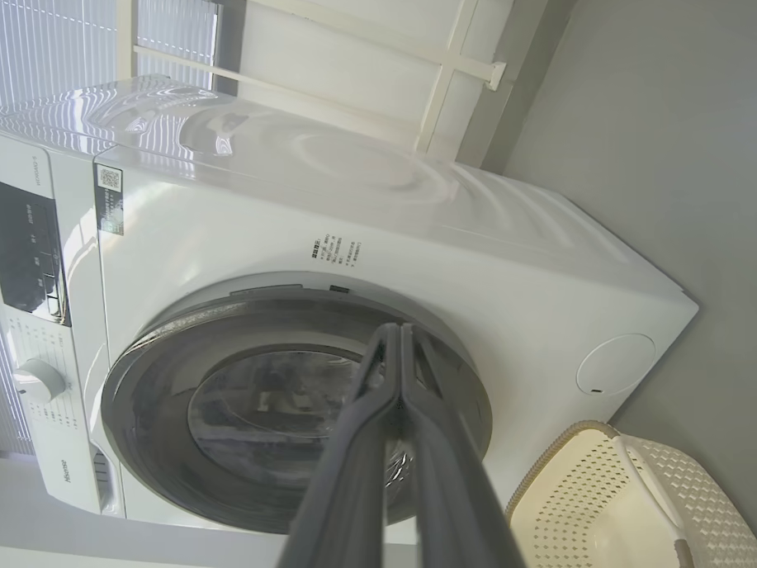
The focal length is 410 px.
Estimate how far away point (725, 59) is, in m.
0.554
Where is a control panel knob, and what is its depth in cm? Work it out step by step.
Location: (39, 381)
Edges: (24, 363), (50, 400)
Span in the image = √((50 − 24)² + (400 − 363)²) = 45 px
Actual span ≈ 5.3 cm
Depth = focal length × actual span ÷ span in the image = 410 × 5.3 ÷ 45 = 48.3 cm
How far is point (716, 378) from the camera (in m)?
0.485
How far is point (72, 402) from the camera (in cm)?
50.9
